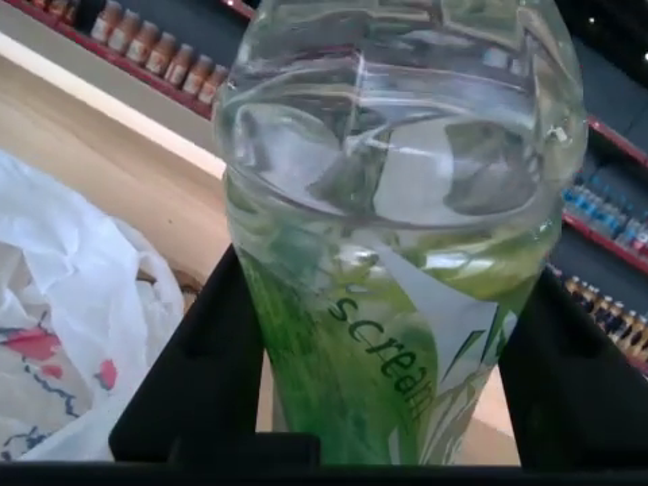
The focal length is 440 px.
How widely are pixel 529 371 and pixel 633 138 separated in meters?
2.31

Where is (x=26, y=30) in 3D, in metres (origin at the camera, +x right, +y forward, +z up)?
(-0.296, 0.456, 0.212)

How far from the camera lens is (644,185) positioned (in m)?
1.95

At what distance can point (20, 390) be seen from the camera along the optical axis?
0.33 m

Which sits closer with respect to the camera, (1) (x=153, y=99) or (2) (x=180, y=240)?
(1) (x=153, y=99)

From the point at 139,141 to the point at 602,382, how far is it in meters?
0.55

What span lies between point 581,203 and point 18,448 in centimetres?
209.4

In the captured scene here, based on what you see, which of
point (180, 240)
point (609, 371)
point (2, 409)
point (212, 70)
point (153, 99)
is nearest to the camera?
point (609, 371)

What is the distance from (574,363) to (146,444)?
7.2cm

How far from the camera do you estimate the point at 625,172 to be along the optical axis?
1934 mm

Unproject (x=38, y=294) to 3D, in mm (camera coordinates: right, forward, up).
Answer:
(-241, 386, -44)

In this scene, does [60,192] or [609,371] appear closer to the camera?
[609,371]

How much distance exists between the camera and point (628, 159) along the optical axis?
1841 millimetres

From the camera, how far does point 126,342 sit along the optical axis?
35.9 centimetres

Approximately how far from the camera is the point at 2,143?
543mm

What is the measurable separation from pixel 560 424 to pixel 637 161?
2.19 m

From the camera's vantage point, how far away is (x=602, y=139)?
1818 mm

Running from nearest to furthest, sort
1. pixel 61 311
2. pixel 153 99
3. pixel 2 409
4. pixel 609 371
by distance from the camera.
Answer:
pixel 609 371
pixel 2 409
pixel 61 311
pixel 153 99

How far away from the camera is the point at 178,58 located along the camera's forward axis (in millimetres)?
1731

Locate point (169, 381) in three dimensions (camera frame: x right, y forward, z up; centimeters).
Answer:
(-2.6, 7.7, -2.4)

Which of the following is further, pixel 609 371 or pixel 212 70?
pixel 212 70

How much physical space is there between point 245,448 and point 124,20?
192.7cm

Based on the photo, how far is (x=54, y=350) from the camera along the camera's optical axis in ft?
1.20
